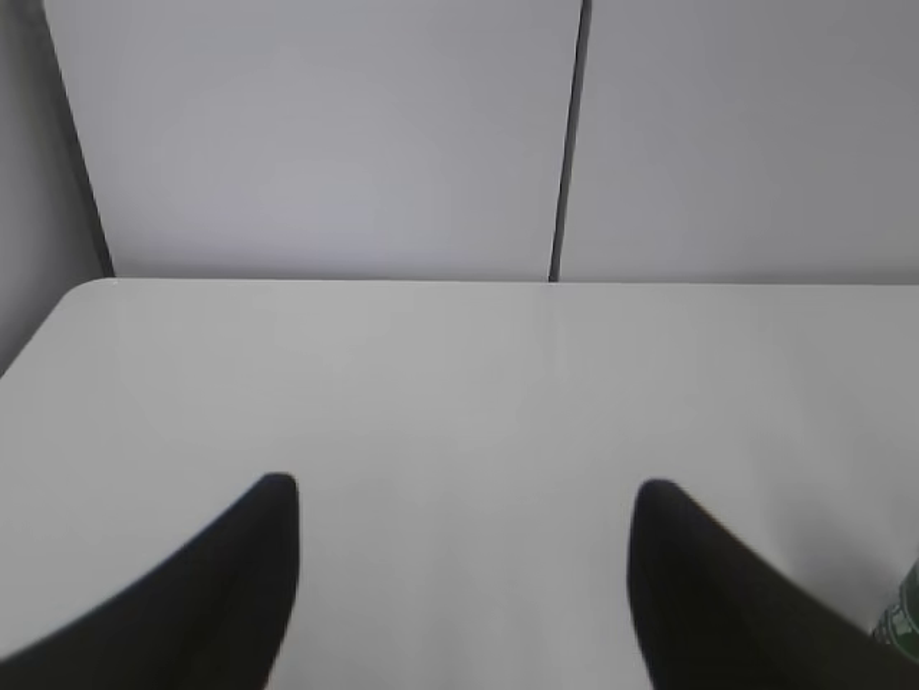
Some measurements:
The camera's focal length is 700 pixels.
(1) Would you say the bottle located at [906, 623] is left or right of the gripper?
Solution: right
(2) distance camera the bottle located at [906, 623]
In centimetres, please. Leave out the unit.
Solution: 27.8
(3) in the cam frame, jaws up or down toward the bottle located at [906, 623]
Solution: down
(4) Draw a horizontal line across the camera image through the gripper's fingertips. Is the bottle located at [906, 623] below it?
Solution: yes
